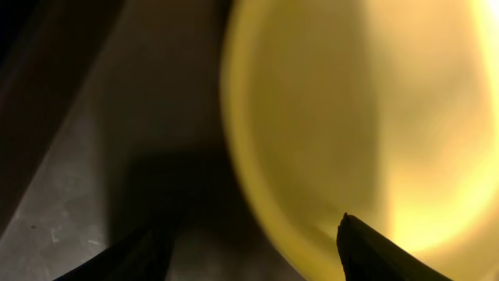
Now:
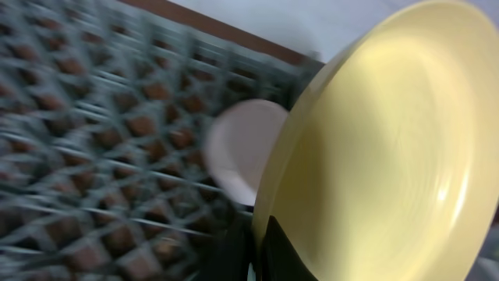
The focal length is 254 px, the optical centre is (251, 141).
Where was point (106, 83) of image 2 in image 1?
out of view
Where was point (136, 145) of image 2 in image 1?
out of view
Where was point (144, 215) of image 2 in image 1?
out of view
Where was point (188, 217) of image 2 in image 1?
out of view
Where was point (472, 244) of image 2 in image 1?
out of view
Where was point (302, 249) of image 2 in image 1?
moved
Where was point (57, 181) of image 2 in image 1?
out of view
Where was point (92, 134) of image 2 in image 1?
out of view
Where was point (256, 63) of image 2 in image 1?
out of view
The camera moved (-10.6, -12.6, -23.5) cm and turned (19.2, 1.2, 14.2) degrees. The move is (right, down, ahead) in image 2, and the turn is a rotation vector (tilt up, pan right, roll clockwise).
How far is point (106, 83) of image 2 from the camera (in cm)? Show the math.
Same point in image 1: out of view, so can't triangulate
Depth by eye ≈ 32.6 cm
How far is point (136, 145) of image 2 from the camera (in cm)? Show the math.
Same point in image 1: out of view, so can't triangulate
Depth by eye ≈ 31.1 cm
